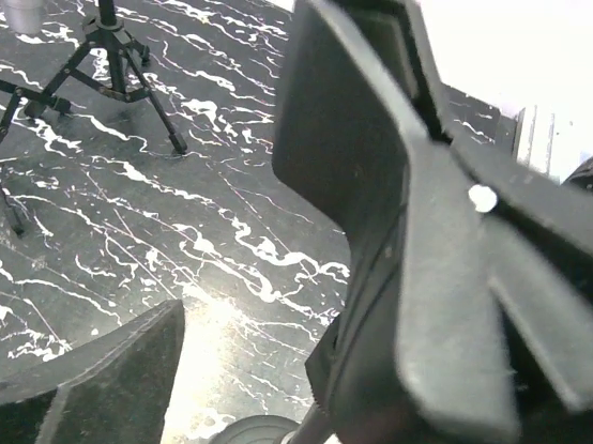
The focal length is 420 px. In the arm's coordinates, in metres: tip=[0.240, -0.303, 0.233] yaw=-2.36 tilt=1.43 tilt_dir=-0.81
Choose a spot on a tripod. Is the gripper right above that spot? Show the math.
Tripod: pixel (104, 31)
Going straight down, the gripper lands at: (227, 424)
Offset right in the picture ≈ -0.148 m
Offset up in the picture ≈ 0.314 m
Picture right, in the arm's axes = (cos(yaw), sin(yaw)) = (cos(-2.36), sin(-2.36)) = (-0.710, -0.704)
Picture up, in the arm's axes = (-sin(yaw), cos(yaw)) = (0.704, -0.710)
Move = offset right × picture right + offset up × picture up = -0.148 × (-0.710, -0.704) + 0.314 × (0.704, -0.710) = (0.326, -0.119) m
Target = tip + move = (0.240, -0.303) + (0.326, -0.119) = (0.566, -0.422) m
Distance to move = √(0.326² + (-0.119)²) = 0.347 m
Lined up (within 0.02 m)? 0.347 ≥ 0.02, so no
